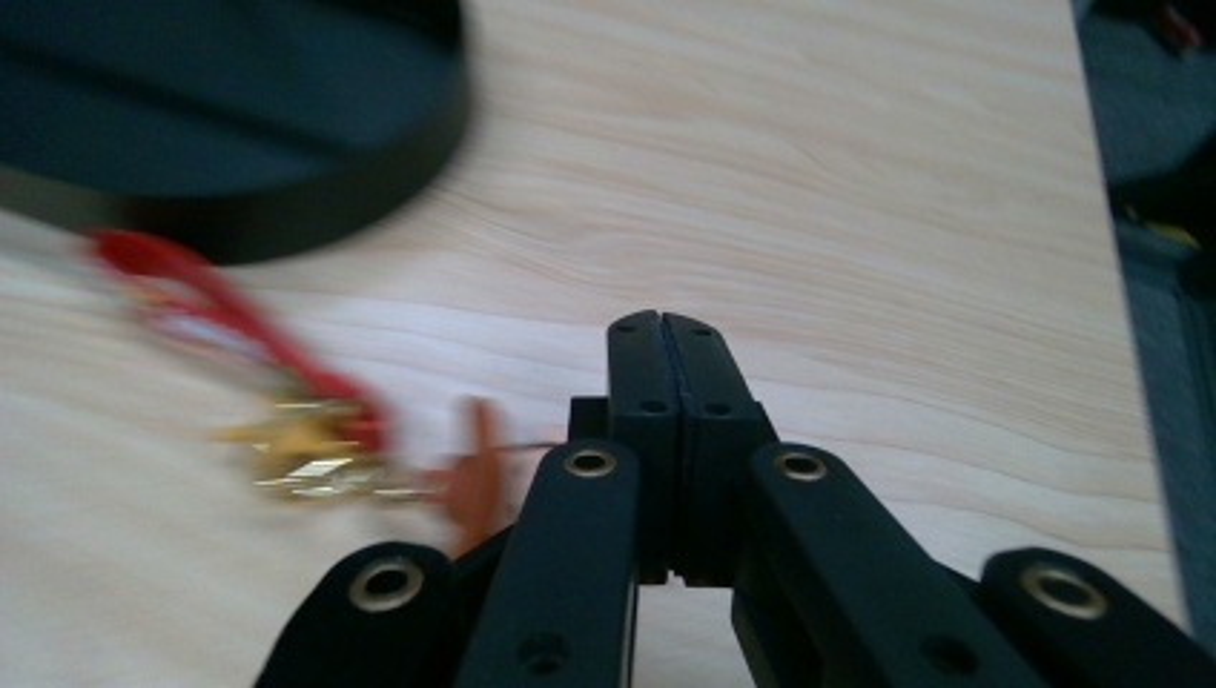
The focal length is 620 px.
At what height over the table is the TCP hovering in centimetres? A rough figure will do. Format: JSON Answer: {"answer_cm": 5}
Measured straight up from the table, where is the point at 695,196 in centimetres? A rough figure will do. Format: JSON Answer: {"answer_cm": 0}
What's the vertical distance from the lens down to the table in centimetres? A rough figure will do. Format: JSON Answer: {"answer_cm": 15}
